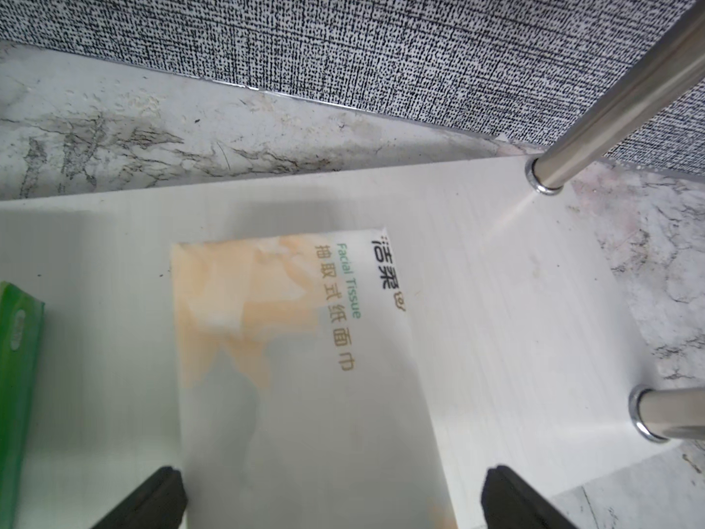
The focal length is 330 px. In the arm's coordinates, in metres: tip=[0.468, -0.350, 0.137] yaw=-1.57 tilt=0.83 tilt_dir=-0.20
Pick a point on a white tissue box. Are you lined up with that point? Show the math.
White tissue box: at (306, 403)
Going straight down, the gripper lands at: (323, 477)
Offset right in the picture: about -0.006 m
Offset up in the picture: about 0.020 m
Picture right, in the arm's axes = (cos(yaw), sin(yaw)) = (cos(-1.57), sin(-1.57)) = (0.001, -1.000)
Picture up, in the arm's axes = (-sin(yaw), cos(yaw)) = (1.000, 0.001)
Move = offset right * picture right + offset up * picture up = -0.006 * (0.001, -1.000) + 0.020 * (1.000, 0.001) = (0.020, 0.006) m
Goal = tip + move = (0.468, -0.350) + (0.020, 0.006) = (0.488, -0.344) m
Distance to move = sqrt(0.020^2 + 0.006^2) = 0.021 m
Lined up (within 0.02 m)? 0.021 >= 0.02, so no
